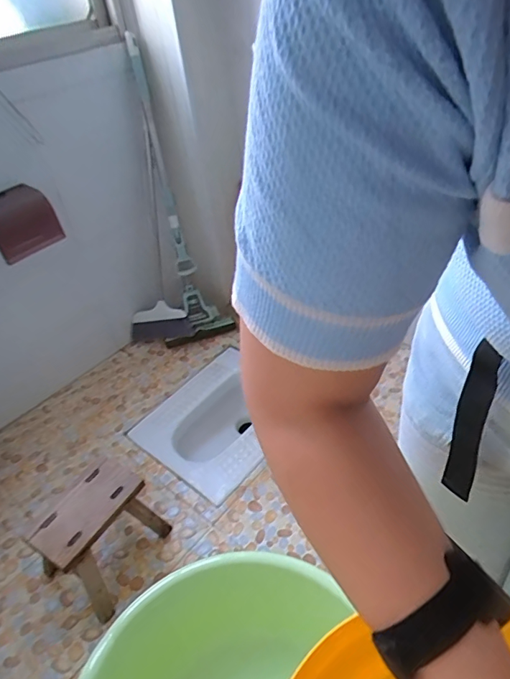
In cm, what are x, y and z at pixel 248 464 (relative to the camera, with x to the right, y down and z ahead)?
(-1.8, 37.1, 136.6)

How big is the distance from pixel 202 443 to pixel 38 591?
0.623 meters

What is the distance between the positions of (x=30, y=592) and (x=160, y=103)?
54.86 inches

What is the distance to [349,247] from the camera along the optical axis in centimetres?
19.0

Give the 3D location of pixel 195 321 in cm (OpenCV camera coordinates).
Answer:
(-23.4, -7.2, 181.4)

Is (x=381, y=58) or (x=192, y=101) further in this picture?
(x=192, y=101)

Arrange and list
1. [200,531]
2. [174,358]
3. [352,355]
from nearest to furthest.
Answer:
[352,355] → [200,531] → [174,358]

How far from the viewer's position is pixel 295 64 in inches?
6.30

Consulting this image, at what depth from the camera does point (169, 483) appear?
1.342m

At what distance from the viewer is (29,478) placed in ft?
4.538

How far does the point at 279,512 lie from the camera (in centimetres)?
121.0

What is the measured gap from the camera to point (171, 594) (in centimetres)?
90.3

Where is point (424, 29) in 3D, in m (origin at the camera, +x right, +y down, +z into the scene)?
(0.050, -0.091, 0.134)

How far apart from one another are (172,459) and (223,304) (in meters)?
0.693

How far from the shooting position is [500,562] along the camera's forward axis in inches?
23.44

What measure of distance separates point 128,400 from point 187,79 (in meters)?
1.047

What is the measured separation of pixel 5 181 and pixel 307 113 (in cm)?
120.7

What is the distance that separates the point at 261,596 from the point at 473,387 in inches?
32.30

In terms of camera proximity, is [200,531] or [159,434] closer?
[200,531]

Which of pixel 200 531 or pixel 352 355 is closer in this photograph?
pixel 352 355

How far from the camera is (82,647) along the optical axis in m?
1.008

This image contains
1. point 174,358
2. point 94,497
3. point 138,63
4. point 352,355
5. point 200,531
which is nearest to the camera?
point 352,355

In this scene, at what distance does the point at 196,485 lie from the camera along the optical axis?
132.7cm
